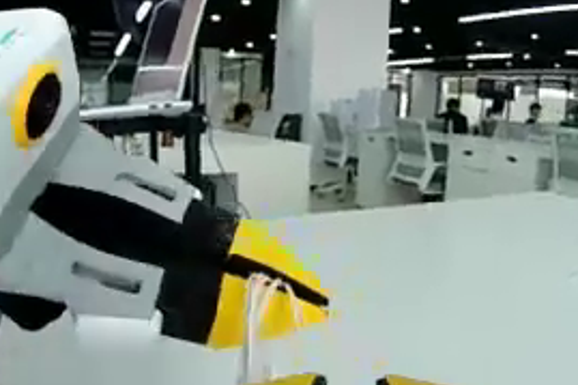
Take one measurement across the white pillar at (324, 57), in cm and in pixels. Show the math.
Physical span ≈ 124.2 cm
Opposite edges: (275, 54), (384, 62)
Span in pixels = √((384 − 275)² + (62 − 54)²) = 109 px
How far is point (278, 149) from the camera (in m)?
2.295
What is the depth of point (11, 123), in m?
0.107
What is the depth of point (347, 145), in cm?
438.9
